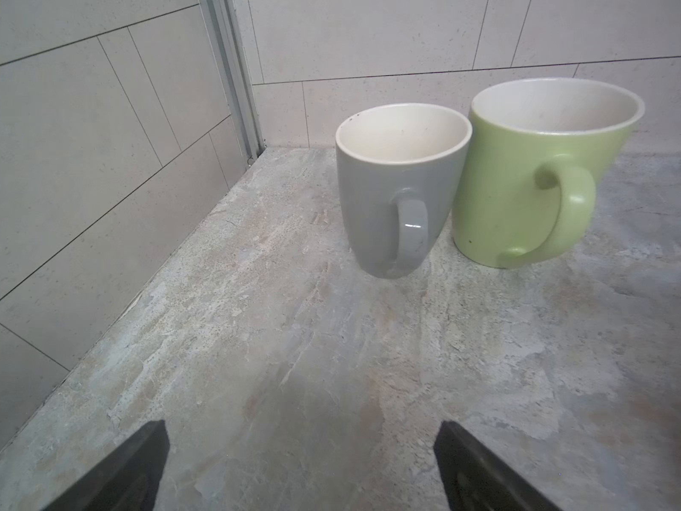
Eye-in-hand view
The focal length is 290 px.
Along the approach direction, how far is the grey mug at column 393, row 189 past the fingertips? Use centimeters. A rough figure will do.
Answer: Roughly 10 cm.
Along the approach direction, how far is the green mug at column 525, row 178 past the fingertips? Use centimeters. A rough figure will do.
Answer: Roughly 11 cm.
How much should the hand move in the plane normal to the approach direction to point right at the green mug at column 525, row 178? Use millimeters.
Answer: You'd move 128 mm right and 57 mm up.
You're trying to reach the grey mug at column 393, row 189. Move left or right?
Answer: right
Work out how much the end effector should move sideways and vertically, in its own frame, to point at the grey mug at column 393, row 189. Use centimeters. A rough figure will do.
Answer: Move 5 cm right and 5 cm up.
